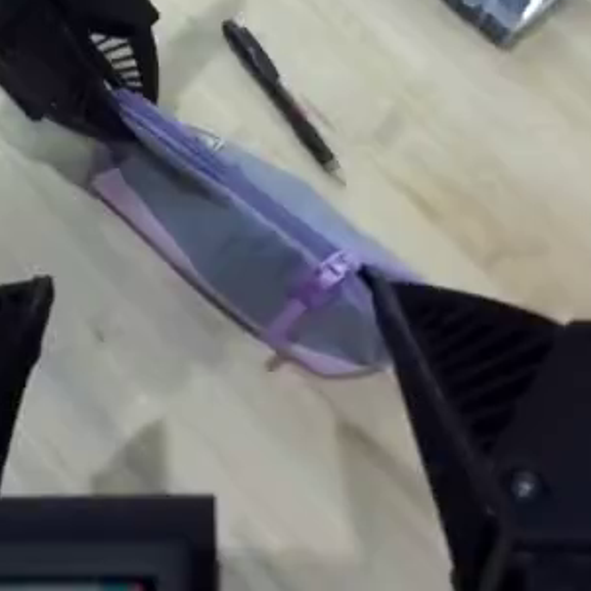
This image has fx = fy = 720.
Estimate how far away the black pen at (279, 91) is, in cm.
51.2
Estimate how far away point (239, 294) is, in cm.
41.1
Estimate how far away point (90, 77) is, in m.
0.387
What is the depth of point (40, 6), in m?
0.363
